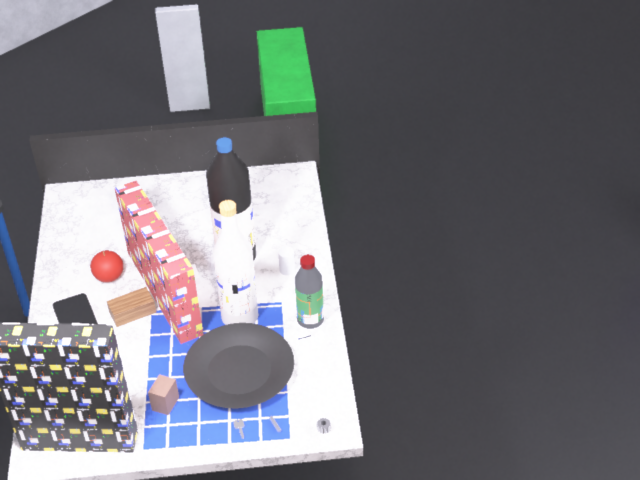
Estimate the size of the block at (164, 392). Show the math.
True span ≈ 7.2 cm
Opposite edges: (154, 410), (173, 378)
Apparent span = √((173 − 154)² + (410 − 378)²) = 37 px
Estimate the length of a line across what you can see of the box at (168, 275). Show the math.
True span ≈ 35.3 cm
Opposite edges: (117, 187), (202, 333)
Apparent span = √((202 − 117)² + (333 − 187)²) = 169 px
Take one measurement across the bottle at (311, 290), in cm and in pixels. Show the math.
True span ≈ 5.5 cm
Opposite edges: (295, 292), (322, 290)
Apparent span = √((322 − 295)² + (292 − 290)²) = 27 px
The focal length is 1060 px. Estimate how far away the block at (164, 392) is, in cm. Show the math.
Distance = focal length × true span / apparent span = 1060 × 7.2 / 37 = 206.3 cm
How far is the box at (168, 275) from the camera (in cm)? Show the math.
Distance = focal length × true span / apparent span = 1060 × 35.3 / 169 = 221.4 cm
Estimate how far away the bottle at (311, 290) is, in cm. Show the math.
Distance = focal length × true span / apparent span = 1060 × 5.5 / 27 = 215.9 cm
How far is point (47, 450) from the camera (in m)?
1.94
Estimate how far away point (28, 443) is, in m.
1.92
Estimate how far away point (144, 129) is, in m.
2.43
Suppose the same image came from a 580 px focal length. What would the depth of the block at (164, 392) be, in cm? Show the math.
Distance = focal length × true span / apparent span = 580 × 7.2 / 37 = 112.9 cm
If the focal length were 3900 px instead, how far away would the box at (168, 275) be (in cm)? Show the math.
Distance = focal length × true span / apparent span = 3900 × 35.3 / 169 = 814.6 cm
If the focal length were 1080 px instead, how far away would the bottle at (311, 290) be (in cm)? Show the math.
Distance = focal length × true span / apparent span = 1080 × 5.5 / 27 = 220.0 cm
